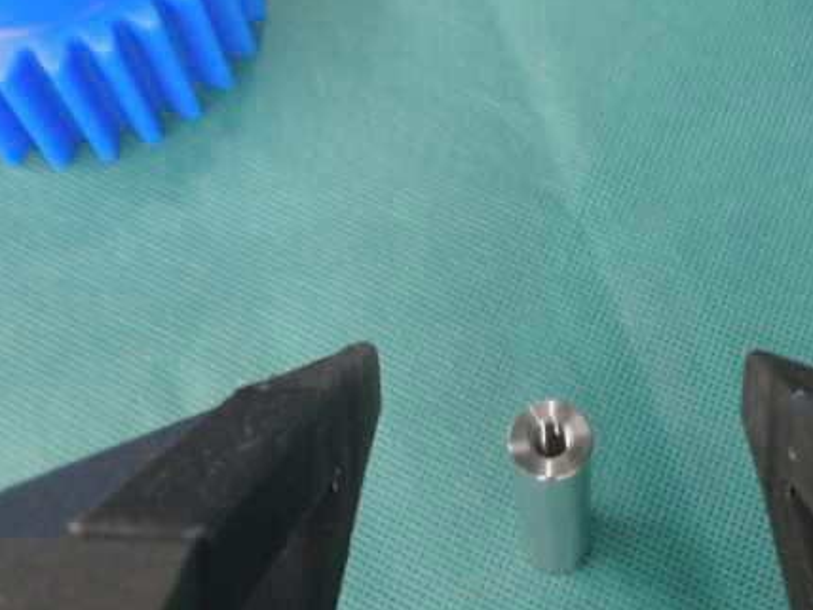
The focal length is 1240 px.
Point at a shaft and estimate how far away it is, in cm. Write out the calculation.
Position in the image: (553, 485)
Edges: (515, 487), (589, 487)
Apparent size = 589 - 515 = 74 px
Real size ≈ 1.1 cm
Distance from the camera = focal length · real size / apparent size = 1240 · 1.1 / 74 = 18.4 cm
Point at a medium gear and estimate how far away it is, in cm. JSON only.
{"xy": [82, 2], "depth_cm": 22.5}
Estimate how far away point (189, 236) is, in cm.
24.1
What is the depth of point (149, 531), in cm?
9.6
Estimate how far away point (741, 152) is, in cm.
24.9
